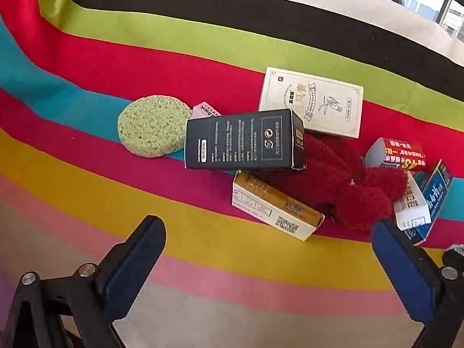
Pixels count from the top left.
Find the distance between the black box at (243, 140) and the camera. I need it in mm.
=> about 163 mm
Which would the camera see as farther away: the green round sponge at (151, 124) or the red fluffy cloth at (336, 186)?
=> the green round sponge
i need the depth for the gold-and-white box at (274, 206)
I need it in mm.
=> about 164 mm
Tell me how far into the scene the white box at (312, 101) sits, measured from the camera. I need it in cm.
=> about 21.9 cm
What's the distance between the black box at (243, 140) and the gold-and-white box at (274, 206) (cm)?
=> about 4.9 cm
